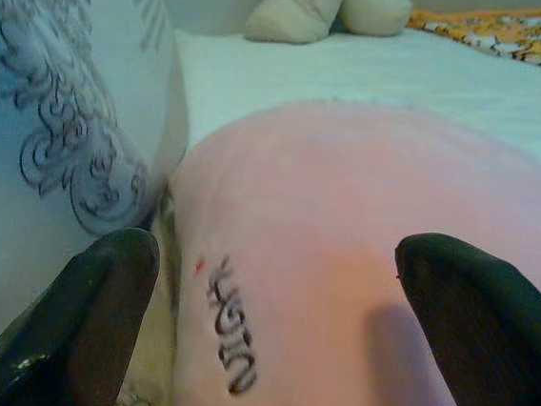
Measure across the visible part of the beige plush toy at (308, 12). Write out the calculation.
Actual size ≈ 40.2 cm
Opposite edges: (252, 12), (410, 12)
Apparent size = 410 - 252 = 158 px
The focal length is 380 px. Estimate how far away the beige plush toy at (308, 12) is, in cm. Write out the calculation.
Distance = focal length × actual size / apparent size = 380 × 40.2 / 158 = 96.7 cm
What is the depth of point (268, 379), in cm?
11.6
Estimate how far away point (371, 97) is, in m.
0.63
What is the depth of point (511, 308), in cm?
6.5
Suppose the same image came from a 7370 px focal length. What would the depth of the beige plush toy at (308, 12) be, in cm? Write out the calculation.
Distance = focal length × actual size / apparent size = 7370 × 40.2 / 158 = 1875.2 cm
